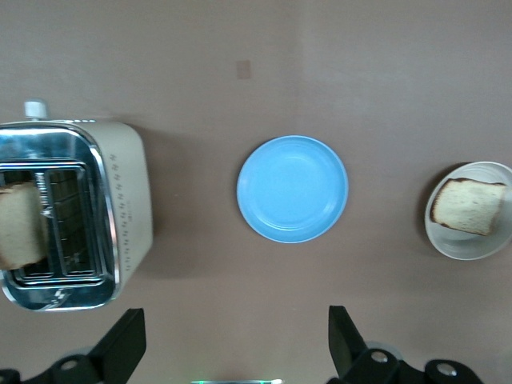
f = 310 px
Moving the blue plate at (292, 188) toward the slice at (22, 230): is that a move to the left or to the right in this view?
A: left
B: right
A

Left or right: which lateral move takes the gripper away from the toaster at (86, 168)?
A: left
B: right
B

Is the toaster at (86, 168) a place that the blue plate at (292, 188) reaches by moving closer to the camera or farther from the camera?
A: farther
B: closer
B

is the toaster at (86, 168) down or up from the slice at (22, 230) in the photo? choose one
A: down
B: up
B

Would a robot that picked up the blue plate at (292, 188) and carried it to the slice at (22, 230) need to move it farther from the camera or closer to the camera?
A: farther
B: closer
B

